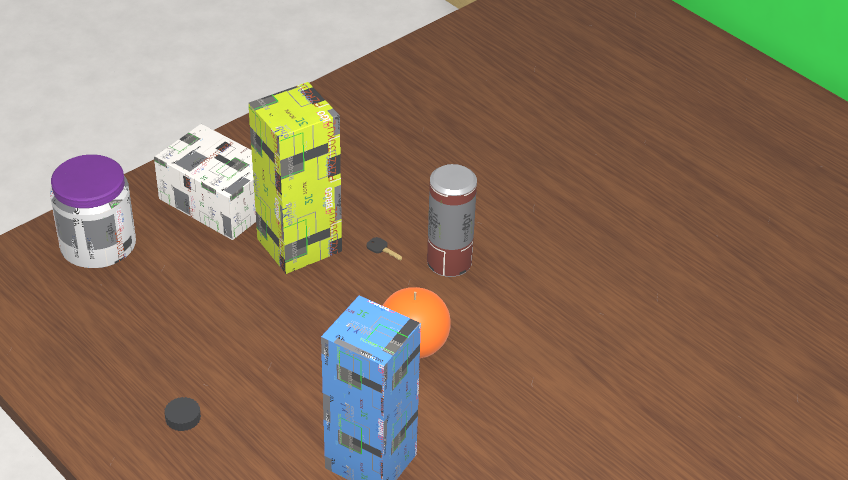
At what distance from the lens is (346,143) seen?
198.6 cm

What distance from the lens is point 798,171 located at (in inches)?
77.39

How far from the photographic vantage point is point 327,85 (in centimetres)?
207.5

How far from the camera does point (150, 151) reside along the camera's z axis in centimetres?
339.1

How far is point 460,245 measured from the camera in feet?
5.813

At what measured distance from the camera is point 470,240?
1780 millimetres

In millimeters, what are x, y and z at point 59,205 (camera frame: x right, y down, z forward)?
(-413, -39, 1748)

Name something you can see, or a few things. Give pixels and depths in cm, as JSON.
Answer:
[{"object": "jar", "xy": [92, 211], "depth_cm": 174.2}]

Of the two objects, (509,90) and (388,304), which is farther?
(509,90)

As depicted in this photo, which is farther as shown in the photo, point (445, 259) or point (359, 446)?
point (445, 259)

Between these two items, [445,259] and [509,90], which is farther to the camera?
[509,90]

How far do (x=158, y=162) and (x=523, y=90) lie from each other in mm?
517

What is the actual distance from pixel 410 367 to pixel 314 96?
1.233 feet

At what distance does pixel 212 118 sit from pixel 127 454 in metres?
1.952

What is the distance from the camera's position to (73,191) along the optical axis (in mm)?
1739

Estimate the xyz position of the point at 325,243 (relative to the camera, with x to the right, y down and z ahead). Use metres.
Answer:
(-0.115, 0.004, 1.810)

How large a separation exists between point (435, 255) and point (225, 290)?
246 millimetres

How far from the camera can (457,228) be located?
175.2 cm
